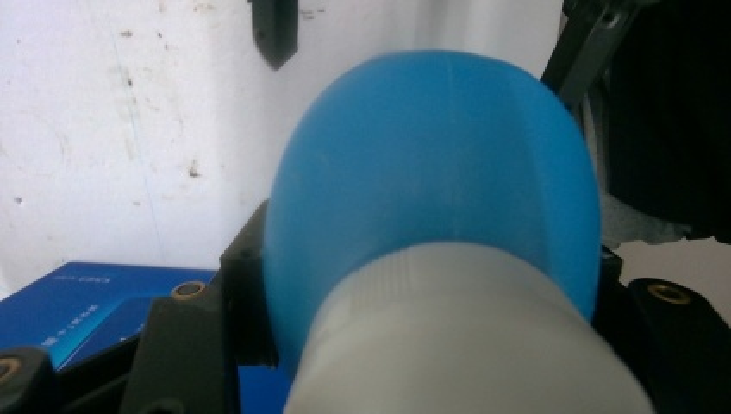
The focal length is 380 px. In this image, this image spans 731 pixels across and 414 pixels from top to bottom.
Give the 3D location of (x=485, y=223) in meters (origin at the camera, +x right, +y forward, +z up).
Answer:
(0.023, 0.073, -0.003)

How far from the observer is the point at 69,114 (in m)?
0.28

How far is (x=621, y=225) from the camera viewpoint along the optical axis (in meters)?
0.37

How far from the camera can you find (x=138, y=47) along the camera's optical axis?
25.6 centimetres

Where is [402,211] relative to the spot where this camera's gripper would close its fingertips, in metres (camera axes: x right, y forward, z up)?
(-0.002, -0.040, 0.007)

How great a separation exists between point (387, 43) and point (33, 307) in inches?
12.04

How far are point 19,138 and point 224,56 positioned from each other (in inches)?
7.07

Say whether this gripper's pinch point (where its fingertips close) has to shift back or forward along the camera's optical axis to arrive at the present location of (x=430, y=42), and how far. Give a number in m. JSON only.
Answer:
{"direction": "forward", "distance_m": 0.130}

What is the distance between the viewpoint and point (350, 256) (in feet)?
0.25

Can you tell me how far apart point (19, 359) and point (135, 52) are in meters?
0.26

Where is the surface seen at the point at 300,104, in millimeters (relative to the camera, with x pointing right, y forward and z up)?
(-46, 264, 73)

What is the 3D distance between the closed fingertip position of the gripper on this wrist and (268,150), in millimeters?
190

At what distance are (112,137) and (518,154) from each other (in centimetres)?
30.6

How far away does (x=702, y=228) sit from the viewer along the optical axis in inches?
14.27

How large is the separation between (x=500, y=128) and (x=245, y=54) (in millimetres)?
226

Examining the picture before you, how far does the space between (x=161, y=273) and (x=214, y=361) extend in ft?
0.94

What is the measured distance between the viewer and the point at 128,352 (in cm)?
7.7

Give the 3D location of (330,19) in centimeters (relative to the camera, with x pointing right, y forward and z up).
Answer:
(-2.3, 24.3, 12.2)

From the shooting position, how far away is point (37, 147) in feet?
0.94

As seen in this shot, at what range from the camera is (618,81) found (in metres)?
0.34

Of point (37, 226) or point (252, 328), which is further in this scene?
point (37, 226)

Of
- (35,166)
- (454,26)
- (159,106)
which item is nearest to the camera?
(454,26)

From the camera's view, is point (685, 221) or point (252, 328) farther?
point (685, 221)

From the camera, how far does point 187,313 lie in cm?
7.5

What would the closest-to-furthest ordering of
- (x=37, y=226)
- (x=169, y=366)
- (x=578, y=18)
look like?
1. (x=169, y=366)
2. (x=578, y=18)
3. (x=37, y=226)

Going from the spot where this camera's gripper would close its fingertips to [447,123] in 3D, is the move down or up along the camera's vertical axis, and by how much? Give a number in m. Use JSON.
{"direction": "up", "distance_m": 0.025}
